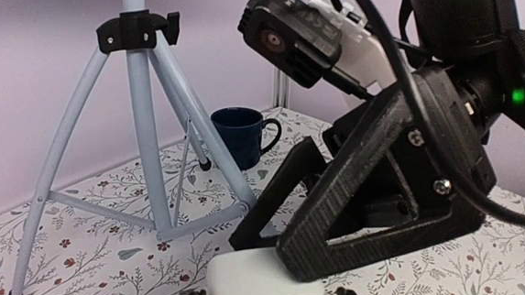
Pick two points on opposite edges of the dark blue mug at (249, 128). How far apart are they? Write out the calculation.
Real size ≈ 9.6 cm
Edge pixels: (237, 107), (264, 153)
Size in pixels = √((264 − 237)² + (153 − 107)²) = 53 px
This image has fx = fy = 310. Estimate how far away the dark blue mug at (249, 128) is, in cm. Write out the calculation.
Depth = focal length × real size / size in pixels = 310 × 9.6 / 53 = 56.2 cm
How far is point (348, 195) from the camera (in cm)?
9.7
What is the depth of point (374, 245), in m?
0.096
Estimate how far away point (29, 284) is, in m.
0.273
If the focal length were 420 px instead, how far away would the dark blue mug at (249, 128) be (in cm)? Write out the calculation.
Depth = focal length × real size / size in pixels = 420 × 9.6 / 53 = 76.1 cm
